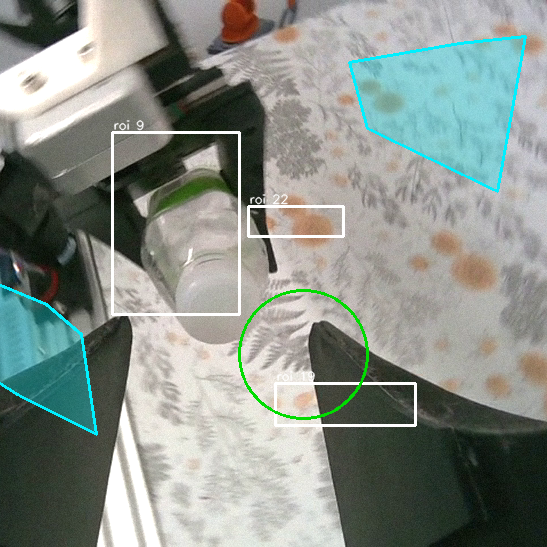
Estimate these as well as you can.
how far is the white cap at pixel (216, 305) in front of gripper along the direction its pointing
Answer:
1.9 centimetres or so.
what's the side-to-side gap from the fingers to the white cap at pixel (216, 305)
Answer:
That's 0.1 centimetres to the left.
